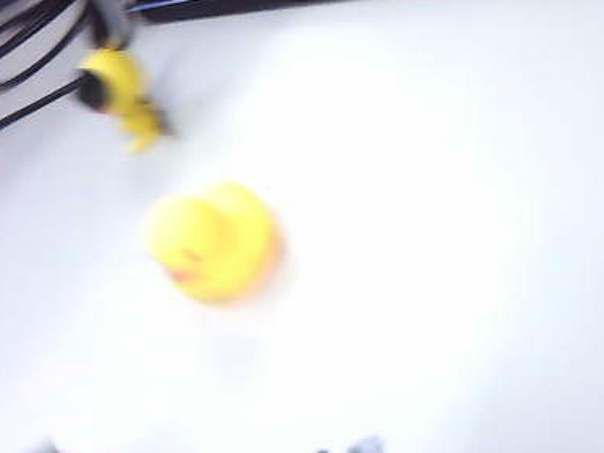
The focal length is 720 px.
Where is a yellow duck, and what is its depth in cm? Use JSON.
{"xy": [215, 242], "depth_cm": 26.3}
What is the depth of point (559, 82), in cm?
30.0
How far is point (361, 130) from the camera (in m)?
0.322
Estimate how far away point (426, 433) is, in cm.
22.0
